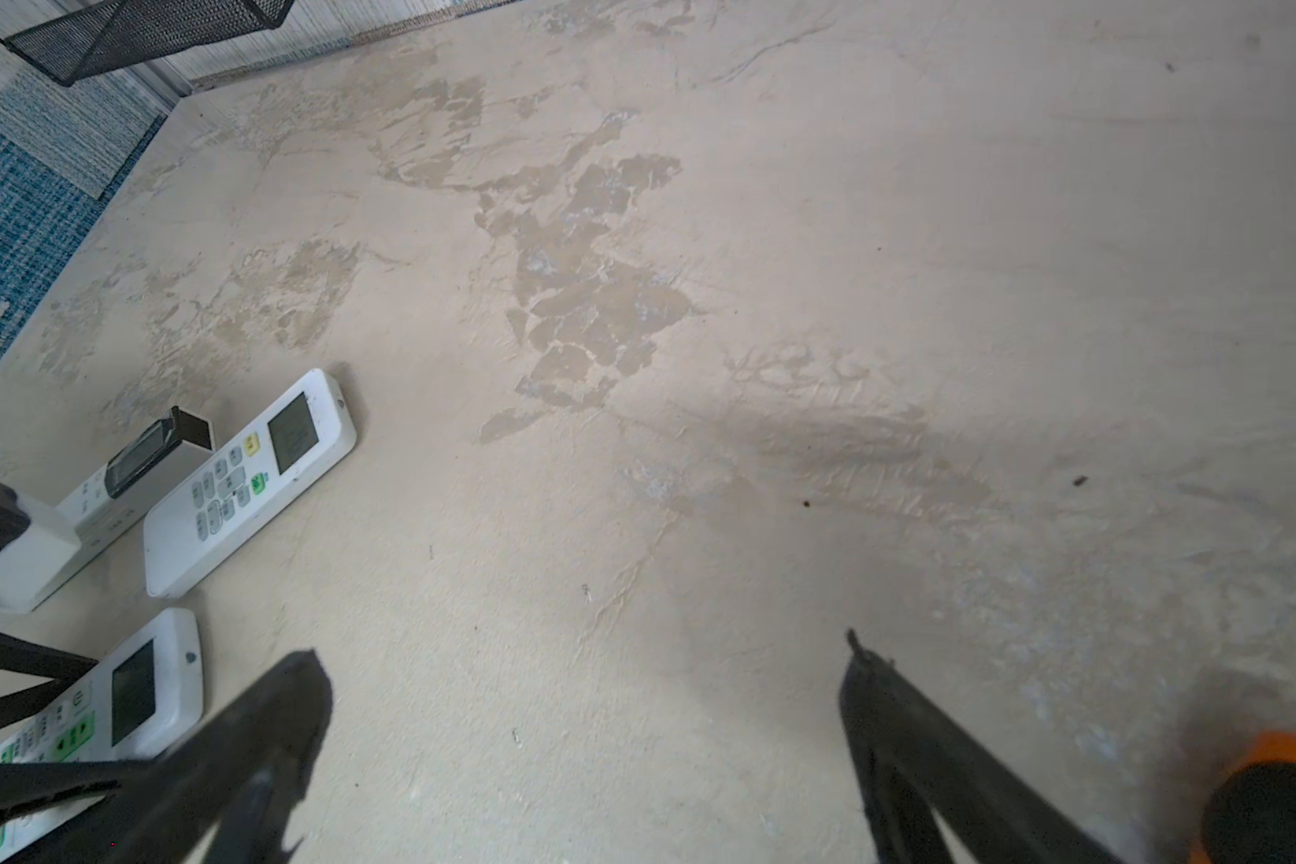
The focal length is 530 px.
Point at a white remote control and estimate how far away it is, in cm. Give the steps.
Position in the image: (298, 439)
Endpoints: (144, 570), (342, 399)
Apparent span = √((342 − 144)² + (570 − 399)²) = 262 px
Actual span ≈ 13.6 cm
Depth = focal length × actual span / apparent span = 530 × 13.6 / 262 = 27.5 cm
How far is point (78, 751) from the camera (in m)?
0.25
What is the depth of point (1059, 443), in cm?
17.2
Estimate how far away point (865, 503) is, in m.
0.18
